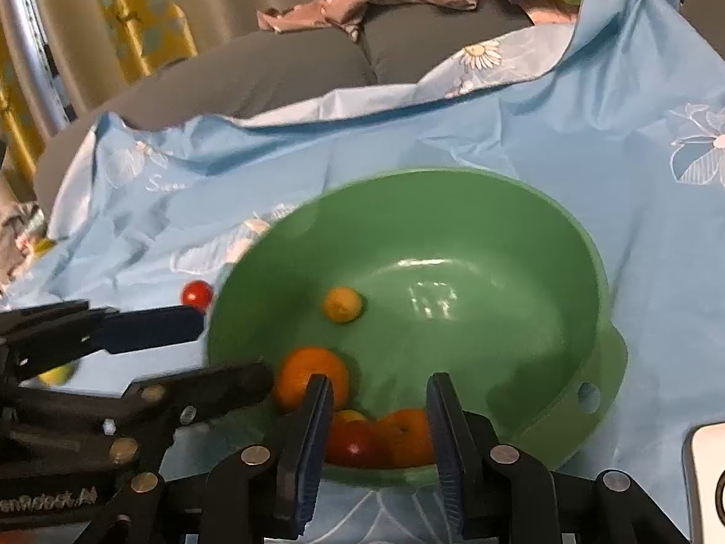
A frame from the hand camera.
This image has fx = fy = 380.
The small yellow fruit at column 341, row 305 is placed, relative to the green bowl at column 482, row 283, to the left in this shot.
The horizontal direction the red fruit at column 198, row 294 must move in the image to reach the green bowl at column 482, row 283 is right.
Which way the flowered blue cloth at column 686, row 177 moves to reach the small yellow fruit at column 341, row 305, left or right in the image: left.
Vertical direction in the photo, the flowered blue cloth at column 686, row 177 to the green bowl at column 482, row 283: down.
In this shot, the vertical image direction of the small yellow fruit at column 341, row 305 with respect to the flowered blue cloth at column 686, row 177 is down.
